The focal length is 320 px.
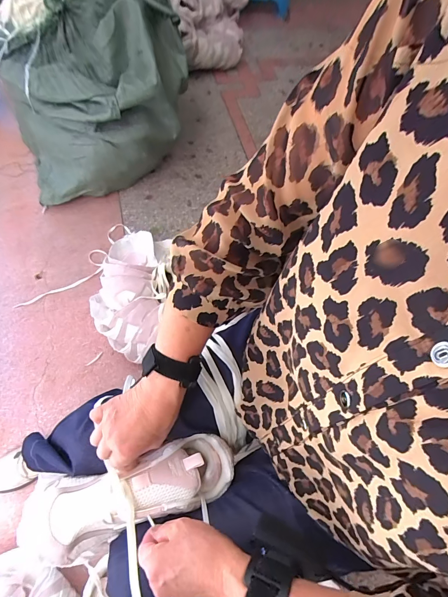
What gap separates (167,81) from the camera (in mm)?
1087

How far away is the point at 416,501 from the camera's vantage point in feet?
0.559

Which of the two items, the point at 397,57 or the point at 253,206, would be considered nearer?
the point at 397,57

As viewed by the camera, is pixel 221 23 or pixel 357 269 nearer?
pixel 357 269

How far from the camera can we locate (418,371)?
0.163m

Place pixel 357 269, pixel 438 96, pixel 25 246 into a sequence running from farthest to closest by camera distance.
pixel 25 246, pixel 357 269, pixel 438 96

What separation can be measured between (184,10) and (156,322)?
4.980ft

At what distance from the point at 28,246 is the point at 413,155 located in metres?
1.178

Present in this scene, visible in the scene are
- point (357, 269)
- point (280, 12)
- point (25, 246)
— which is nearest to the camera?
point (357, 269)

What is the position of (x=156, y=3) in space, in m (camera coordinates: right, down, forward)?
(-0.223, -0.944, 1.137)

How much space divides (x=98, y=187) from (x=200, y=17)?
1.107m

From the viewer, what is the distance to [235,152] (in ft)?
4.883

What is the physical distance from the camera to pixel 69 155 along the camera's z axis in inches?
41.66

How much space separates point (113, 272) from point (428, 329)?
833 millimetres

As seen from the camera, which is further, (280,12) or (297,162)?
(280,12)

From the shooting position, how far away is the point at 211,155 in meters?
1.425

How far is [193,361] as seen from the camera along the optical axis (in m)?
0.324

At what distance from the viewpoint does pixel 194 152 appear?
139.9 cm

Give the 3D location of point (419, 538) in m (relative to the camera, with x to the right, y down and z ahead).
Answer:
(0.113, 0.141, 0.175)

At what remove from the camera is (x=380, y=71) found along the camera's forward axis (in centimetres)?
18.8

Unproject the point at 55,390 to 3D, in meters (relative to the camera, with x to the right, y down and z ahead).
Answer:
(-0.457, 0.254, 0.815)

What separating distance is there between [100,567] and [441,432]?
1.790ft

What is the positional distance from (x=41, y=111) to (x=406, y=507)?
124.7 centimetres
